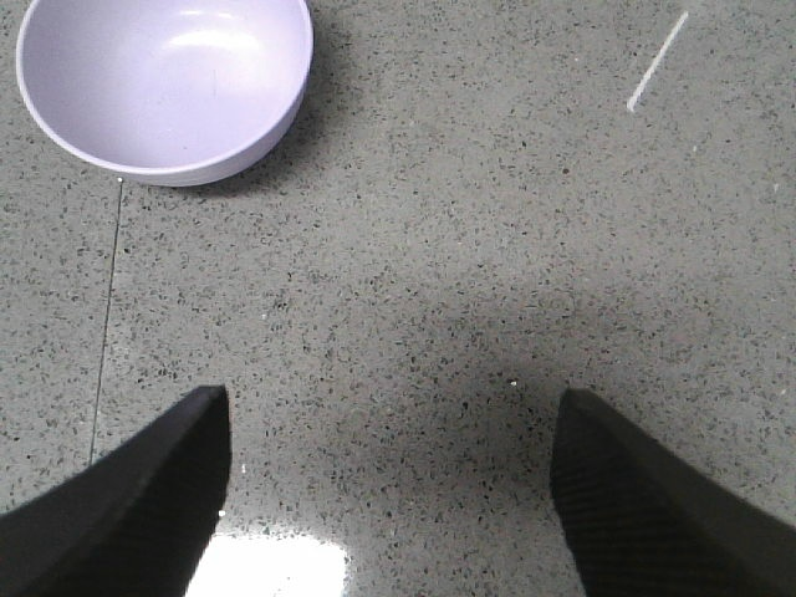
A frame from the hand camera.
Move the end effector until it points at the bowl at (175, 92) — how far in each direction, sideways and vertical? Give it in cm. Count left and down as positive. [11.5, -4.5]
How far should I advance the hand so its fingertips are level with the bowl at (175, 92)? Give it in cm. 24.4
